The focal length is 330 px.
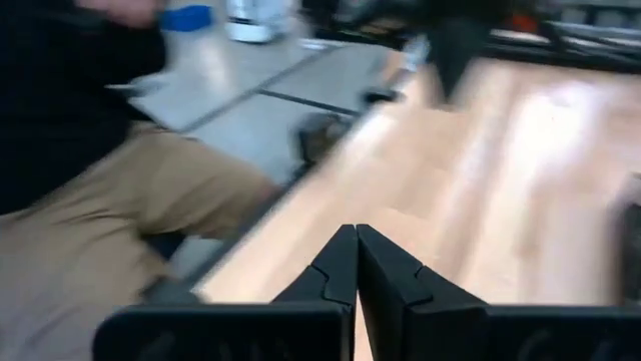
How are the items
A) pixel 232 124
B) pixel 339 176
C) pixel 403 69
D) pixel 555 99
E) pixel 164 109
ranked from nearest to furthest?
pixel 339 176
pixel 555 99
pixel 403 69
pixel 232 124
pixel 164 109

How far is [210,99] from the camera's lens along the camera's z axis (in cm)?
254.7

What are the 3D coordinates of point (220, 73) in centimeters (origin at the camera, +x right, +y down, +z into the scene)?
(-92.6, -99.5, 297.1)

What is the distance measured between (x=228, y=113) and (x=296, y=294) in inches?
95.82

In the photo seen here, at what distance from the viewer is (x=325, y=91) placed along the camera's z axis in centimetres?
251.2

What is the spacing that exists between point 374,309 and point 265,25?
3855 mm

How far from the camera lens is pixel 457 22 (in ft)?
0.674

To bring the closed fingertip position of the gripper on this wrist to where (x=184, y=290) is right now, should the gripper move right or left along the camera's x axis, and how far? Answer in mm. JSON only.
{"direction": "left", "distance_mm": 123}

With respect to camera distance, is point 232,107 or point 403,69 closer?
point 403,69

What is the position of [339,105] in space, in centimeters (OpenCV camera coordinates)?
(12.5, -54.0, 230.2)

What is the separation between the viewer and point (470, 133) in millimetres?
419

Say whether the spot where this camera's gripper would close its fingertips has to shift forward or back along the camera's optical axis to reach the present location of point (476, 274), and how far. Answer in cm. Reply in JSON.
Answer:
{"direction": "forward", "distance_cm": 15.4}

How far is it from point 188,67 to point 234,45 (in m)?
0.669

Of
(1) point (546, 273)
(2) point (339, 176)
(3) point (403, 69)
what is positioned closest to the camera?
(1) point (546, 273)

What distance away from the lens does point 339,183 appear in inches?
14.33

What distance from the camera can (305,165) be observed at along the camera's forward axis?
39.0cm

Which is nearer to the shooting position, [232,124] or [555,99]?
[555,99]

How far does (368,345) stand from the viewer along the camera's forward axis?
22.6 cm

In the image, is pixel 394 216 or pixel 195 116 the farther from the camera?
pixel 195 116

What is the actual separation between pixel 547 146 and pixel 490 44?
23.5 cm

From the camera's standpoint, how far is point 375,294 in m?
0.077

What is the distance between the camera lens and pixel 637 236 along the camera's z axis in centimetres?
25.2

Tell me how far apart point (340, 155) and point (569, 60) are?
46.4cm

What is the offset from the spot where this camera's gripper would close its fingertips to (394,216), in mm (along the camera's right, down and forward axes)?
(61, 15, 210)

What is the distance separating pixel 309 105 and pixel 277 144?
0.528 metres

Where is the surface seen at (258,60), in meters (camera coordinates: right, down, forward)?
(-0.611, -1.185, 3.159)

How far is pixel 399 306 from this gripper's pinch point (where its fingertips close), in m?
0.050
